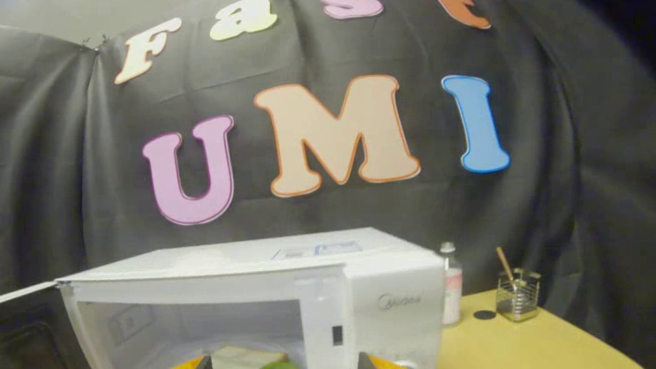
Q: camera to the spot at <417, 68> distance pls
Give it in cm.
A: 68.2 centimetres
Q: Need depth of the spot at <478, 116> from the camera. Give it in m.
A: 0.662 metres
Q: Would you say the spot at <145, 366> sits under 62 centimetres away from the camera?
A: Yes
